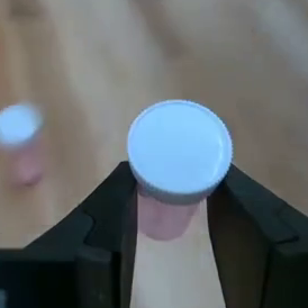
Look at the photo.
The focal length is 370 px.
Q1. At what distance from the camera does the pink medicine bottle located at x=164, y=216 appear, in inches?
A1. 3.9 inches

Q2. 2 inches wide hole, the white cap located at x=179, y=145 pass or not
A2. Yes

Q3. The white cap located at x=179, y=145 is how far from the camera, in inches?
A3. 3.4 inches

